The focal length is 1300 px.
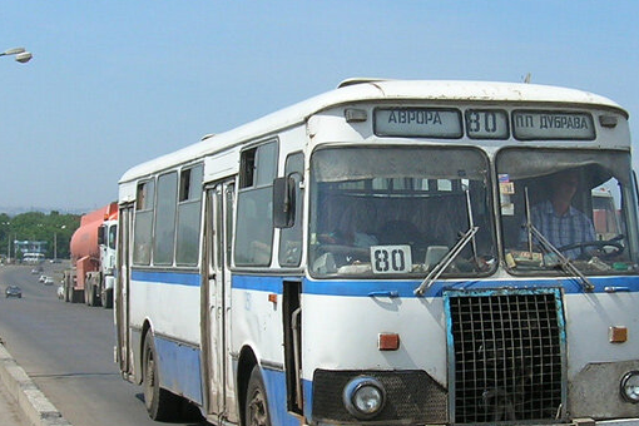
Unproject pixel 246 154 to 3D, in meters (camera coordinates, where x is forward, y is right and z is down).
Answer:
(10.57, -0.59, -0.47)

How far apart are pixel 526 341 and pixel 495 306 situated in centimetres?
30

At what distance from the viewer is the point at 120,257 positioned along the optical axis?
1668 cm

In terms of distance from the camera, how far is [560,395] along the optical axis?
8.41 meters

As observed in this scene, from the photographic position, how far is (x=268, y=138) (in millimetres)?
9884

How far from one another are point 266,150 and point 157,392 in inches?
211

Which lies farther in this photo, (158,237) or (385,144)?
(158,237)

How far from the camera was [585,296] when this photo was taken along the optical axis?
8.54 meters

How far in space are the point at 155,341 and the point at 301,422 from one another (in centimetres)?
599

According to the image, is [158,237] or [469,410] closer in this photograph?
[469,410]

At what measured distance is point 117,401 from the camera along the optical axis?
1695cm

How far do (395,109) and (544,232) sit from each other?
4.28 feet

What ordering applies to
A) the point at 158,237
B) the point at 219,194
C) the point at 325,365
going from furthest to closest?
the point at 158,237
the point at 219,194
the point at 325,365

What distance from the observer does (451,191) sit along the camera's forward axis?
8.64 m

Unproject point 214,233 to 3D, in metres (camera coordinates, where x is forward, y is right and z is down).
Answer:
(11.49, -0.91, 0.18)

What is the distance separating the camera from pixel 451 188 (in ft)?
28.3

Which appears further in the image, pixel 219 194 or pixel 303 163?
pixel 219 194

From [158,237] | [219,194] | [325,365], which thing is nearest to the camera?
[325,365]

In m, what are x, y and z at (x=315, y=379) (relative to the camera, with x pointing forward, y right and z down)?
(8.30, -0.03, 1.06)

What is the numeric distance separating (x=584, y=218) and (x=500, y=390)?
140cm

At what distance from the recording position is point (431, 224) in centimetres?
855

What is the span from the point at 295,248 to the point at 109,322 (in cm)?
3054

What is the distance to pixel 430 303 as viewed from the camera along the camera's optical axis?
8292 millimetres
